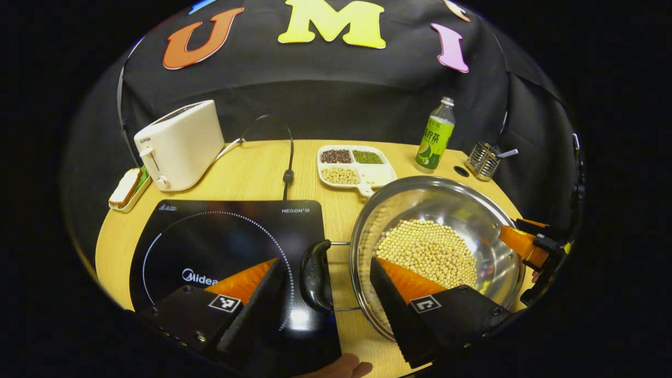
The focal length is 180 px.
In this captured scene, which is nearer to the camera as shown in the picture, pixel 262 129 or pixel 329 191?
pixel 329 191

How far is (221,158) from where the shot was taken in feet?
1.072

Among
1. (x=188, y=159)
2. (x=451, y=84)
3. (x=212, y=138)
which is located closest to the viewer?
(x=188, y=159)

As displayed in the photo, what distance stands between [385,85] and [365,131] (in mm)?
193

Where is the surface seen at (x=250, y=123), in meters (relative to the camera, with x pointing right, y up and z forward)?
(-0.269, 0.235, 0.468)

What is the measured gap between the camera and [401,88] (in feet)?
1.429

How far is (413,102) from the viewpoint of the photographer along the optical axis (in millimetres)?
469

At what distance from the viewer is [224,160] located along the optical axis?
0.320m

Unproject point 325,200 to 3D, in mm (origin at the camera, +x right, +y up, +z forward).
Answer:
(-15, -19, 254)

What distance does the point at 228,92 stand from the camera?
0.379m

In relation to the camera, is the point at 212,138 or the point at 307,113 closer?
the point at 212,138

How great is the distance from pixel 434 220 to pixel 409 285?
17.0 centimetres

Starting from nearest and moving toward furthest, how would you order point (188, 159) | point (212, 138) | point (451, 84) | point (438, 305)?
point (438, 305), point (188, 159), point (212, 138), point (451, 84)

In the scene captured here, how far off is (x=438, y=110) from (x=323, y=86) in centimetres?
32.5

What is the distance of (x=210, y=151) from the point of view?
271 millimetres

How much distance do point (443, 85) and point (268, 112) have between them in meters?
0.590

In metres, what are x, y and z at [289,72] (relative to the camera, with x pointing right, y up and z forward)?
(-0.126, 0.373, 0.374)

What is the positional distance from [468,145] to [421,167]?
14.43 inches

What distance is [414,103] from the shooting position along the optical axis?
470mm

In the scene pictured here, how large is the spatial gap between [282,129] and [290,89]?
5.94 inches

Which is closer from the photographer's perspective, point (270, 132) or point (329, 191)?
point (329, 191)

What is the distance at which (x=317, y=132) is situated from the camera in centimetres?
53.3

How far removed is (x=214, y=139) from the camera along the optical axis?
0.283 meters
